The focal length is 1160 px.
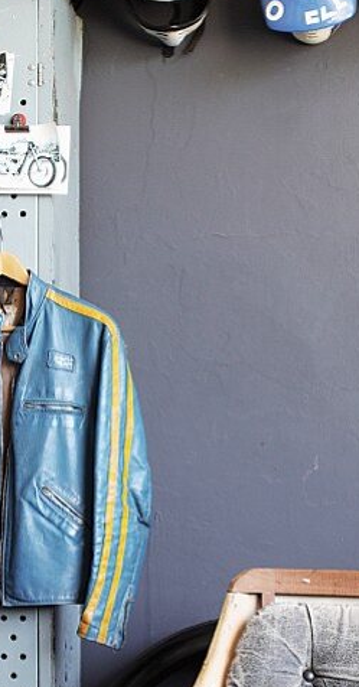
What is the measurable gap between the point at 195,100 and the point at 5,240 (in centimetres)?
64

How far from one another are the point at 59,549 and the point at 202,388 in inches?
23.2

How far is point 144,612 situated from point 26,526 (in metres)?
0.48

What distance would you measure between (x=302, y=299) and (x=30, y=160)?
744 millimetres

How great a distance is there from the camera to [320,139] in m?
2.97

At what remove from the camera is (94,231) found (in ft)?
10.00

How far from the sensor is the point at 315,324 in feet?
9.59

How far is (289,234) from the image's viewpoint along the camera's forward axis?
2.96 m

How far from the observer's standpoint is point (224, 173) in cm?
300

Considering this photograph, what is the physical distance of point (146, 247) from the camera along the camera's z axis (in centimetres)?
302

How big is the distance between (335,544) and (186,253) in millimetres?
831

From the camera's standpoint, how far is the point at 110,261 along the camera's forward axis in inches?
119

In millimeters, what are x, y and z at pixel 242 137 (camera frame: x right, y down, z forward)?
(162, -516, 3008)

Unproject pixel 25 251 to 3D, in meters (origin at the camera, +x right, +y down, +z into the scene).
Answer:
(-0.36, -0.21, 2.77)

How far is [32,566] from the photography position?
8.53 feet

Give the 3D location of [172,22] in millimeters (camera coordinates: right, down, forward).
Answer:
(-17, -791, 2984)

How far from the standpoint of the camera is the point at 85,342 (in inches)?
108

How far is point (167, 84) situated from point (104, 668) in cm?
151
